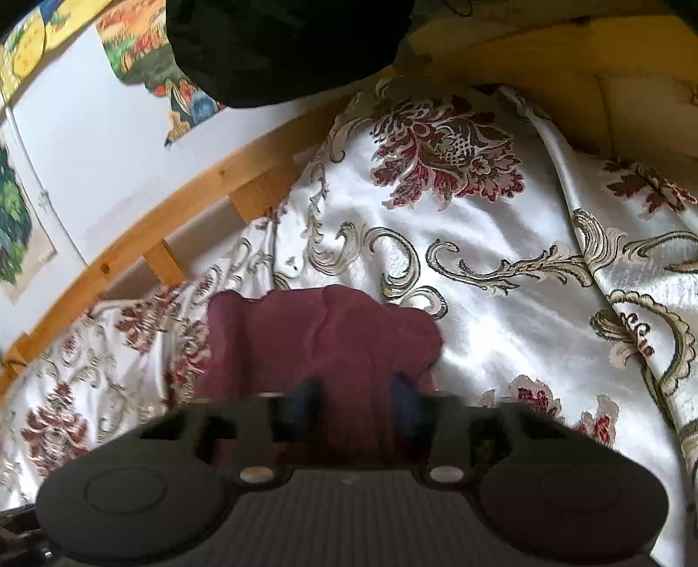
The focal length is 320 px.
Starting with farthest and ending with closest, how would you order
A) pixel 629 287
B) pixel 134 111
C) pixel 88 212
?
pixel 88 212 → pixel 134 111 → pixel 629 287

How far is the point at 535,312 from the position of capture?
17.0 centimetres

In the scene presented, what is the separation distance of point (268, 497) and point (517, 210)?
0.251 meters

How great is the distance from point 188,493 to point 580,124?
380mm

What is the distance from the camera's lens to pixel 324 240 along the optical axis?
0.336 meters

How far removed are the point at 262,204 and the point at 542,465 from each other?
0.525 metres

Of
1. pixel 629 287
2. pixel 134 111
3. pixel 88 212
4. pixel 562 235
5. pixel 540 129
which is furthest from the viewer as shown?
pixel 88 212

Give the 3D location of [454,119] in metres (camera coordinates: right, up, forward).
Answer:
(0.102, 0.187, 0.278)

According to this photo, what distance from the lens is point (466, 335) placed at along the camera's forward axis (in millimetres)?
186

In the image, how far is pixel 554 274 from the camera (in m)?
0.183

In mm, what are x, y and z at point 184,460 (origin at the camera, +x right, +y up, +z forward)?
(-38, -35, 59)

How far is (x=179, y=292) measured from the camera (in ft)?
1.598

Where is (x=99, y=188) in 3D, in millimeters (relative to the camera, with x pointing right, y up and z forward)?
(-502, 230, 463)

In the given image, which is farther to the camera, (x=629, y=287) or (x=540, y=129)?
(x=540, y=129)

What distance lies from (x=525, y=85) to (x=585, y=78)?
0.272 feet

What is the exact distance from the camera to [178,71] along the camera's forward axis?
1.334 feet

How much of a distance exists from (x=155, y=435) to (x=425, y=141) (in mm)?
318

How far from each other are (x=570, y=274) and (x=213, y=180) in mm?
499

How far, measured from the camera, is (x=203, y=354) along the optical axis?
0.322 metres

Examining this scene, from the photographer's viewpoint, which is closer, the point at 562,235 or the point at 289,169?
the point at 562,235

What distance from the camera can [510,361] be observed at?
0.512 ft

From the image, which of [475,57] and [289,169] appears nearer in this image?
[475,57]

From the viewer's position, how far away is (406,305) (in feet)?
0.746
